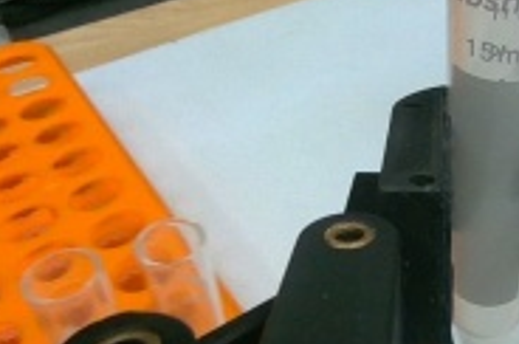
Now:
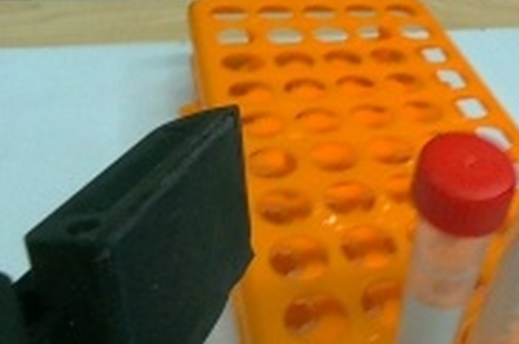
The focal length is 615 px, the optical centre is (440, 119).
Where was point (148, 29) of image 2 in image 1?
out of view
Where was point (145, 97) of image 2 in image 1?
out of view
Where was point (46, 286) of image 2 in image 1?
on the gripper
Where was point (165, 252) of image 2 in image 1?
on the gripper
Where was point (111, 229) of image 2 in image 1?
on the gripper
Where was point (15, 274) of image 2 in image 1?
out of view
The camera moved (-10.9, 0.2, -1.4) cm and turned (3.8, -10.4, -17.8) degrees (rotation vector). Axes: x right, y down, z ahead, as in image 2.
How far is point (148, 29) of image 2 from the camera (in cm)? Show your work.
Match in image 1: out of view, so can't triangulate
Estimated depth ≈ 38.8 cm
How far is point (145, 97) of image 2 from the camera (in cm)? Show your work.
Match in image 1: out of view, so can't triangulate
Estimated depth ≈ 31.0 cm
